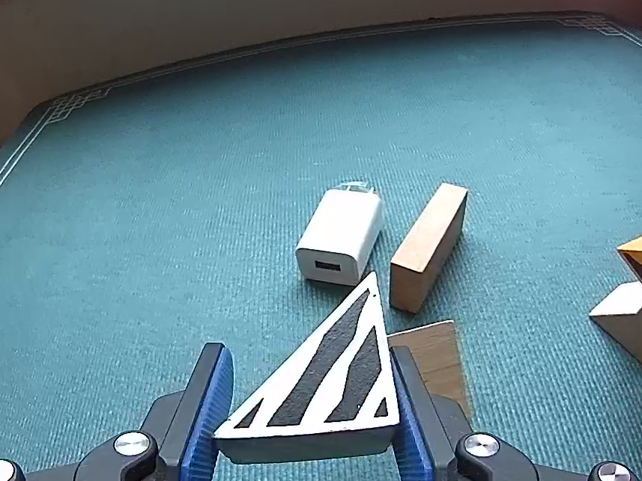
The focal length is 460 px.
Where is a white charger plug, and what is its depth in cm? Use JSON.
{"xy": [338, 241], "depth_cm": 20.2}
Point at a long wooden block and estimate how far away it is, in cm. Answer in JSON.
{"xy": [434, 342], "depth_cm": 15.2}
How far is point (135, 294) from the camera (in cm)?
22.6
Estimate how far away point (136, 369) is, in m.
0.189
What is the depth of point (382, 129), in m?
0.311
